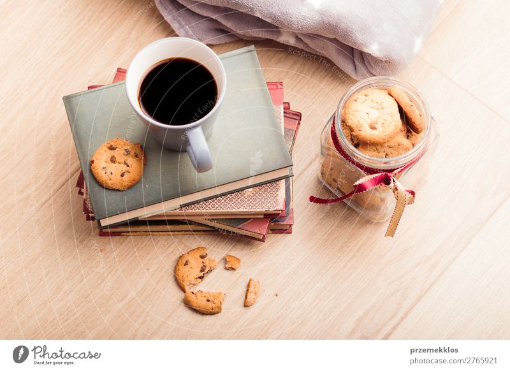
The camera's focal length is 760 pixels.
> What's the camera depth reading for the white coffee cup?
The distance between the camera and the white coffee cup comes out to 24 inches.
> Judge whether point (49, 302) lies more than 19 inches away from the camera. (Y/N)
Y
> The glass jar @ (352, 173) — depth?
The z-distance from the camera to the glass jar @ (352, 173) is 26 inches.
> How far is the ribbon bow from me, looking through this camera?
By my estimate, the ribbon bow is 25 inches from the camera.
